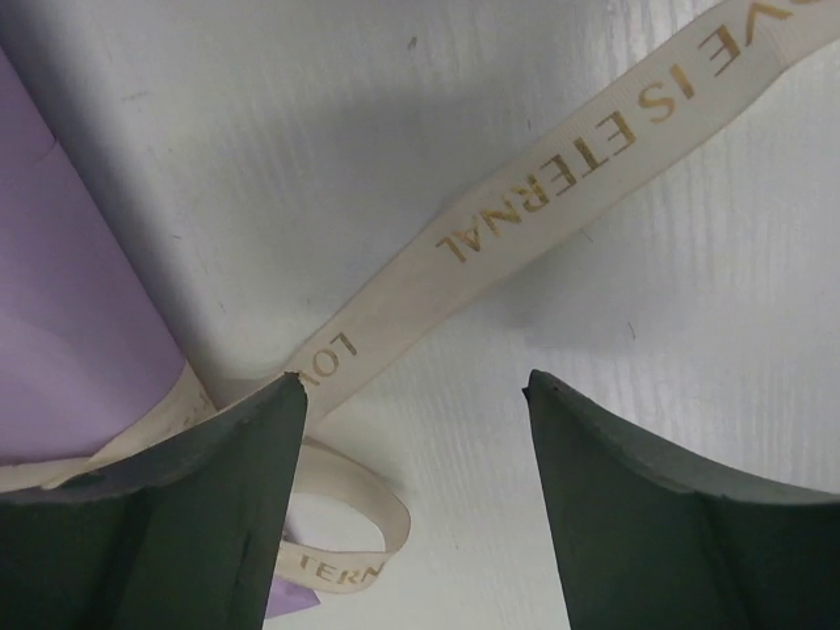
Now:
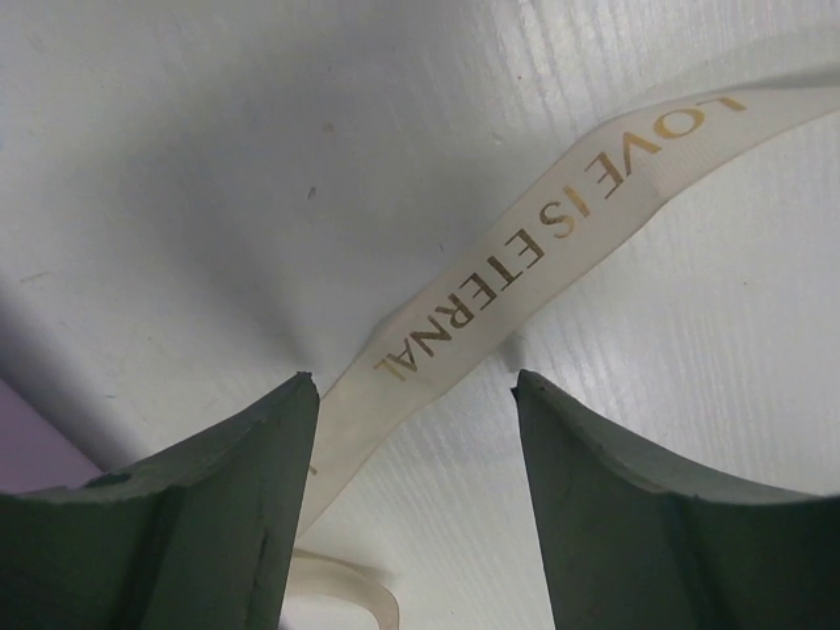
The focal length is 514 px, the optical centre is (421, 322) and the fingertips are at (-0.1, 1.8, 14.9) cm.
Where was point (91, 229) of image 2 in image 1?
[196, 52]
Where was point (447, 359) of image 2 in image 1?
[513, 243]
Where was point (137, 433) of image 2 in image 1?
[195, 282]
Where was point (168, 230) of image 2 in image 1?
[267, 64]
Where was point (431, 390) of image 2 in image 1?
[491, 275]
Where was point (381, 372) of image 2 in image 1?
[442, 250]
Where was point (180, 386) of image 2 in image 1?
[244, 236]
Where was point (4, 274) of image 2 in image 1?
[109, 88]
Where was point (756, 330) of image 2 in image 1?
out of view
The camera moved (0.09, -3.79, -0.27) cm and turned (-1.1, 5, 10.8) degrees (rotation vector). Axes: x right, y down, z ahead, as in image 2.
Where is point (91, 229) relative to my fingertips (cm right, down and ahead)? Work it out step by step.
Match in image 1: (196, 52)
Lens distortion: small
With the camera's turn undone = (196, 52) rotated by (1.1, -5, -10.8) degrees = (87, 80)
Disparity in y = 80 - 229 = -149 px
Pixels from centre = 80 - 322 = -242 px
Depth = (focal length * move down - pixels from centre * move ahead) / disparity = (514 * (-3.79) - (-242) * (-0.27)) / (-149) = (-1948.06 - 65.34) / (-149) = -2013.4 / (-149) = 13.5 cm
Right of the camera ~ -8.8 cm
Down from the camera ~ -2.5 cm
Offset = (right, down, depth) - fingertips = (-8.8, -2.5, 13.5) - (-0.1, 1.8, 14.9) = (-8.7, -4.3, -1.4) cm
If I closed now, would that point be between the fingertips? no
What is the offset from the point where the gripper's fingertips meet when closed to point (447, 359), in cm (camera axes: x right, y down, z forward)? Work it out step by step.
Match in image 1: (513, 243)
Lens distortion: small
With the camera's turn undone = (513, 243) rotated by (1.1, -5, -10.8) degrees = (451, 222)
Disparity in y = 222 - 359 = -137 px
Pixels from centre = 222 - 322 = -100 px
Depth = (focal length * move down - pixels from centre * move ahead) / disparity = (514 * (-3.79) - (-100) * (-0.27)) / (-137) = (-1948.06 - 27) / (-137) = -1975.06 / (-137) = 14.4 cm
Right of the camera = (x - centre x) * depth / focal length = (447 - 421) * 14.4 / 514 = 0.7 cm
Down from the camera = (y - centre y) * depth / focal length = (359 - 322) * 14.4 / 514 = 1.0 cm
Offset = (right, down, depth) - fingertips = (0.7, 1.0, 14.4) - (-0.1, 1.8, 14.9) = (0.8, -0.8, -0.5) cm
If I closed now, would that point be between the fingertips? yes
